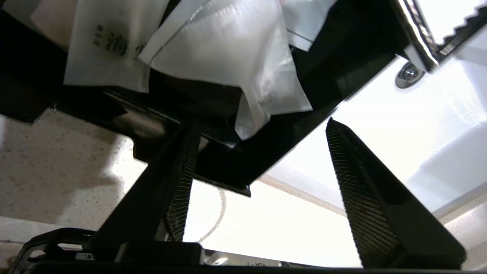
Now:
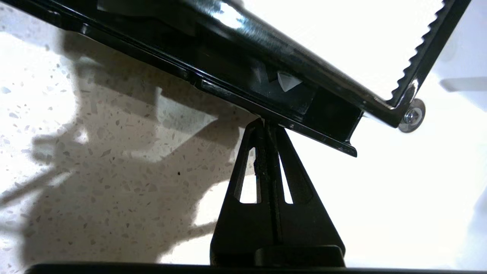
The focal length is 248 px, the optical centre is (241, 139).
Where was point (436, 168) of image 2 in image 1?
[408, 127]
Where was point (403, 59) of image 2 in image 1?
[469, 6]
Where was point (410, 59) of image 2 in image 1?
[475, 8]
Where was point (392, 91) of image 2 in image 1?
[445, 38]
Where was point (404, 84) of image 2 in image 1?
[457, 33]
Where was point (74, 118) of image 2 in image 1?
out of view
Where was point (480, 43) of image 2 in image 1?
out of view
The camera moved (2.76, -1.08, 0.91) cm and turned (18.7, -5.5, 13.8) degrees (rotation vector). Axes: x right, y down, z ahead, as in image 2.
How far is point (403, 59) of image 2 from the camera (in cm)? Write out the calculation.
In image 1: (469, 6)
Lens distortion: small
Corrected for the turn = (469, 6) rotated by (-18.7, 5.5, -13.8) degrees = (451, 42)
Disparity in x = 451 - 403 = 48 px
Pixels from centre = 451 - 241 = 210 px
Depth = (focal length * move right - pixels from centre * move ahead) / disparity = (248 * 2.76 - 210 * 0.91) / 48 = (684.48 - 191.1) / 48 = 493.38 / 48 = 10.3 cm
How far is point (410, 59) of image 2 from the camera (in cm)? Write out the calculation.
In image 1: (475, 8)
Lens distortion: small
Corrected for the turn = (475, 8) rotated by (-18.7, 5.5, -13.8) degrees = (457, 42)
Disparity in x = 457 - 410 = 47 px
Pixels from centre = 457 - 241 = 216 px
Depth = (focal length * move right - pixels from centre * move ahead) / disparity = (248 * 2.76 - 216 * 0.91) / 47 = (684.48 - 196.56) / 47 = 487.92 / 47 = 10.4 cm
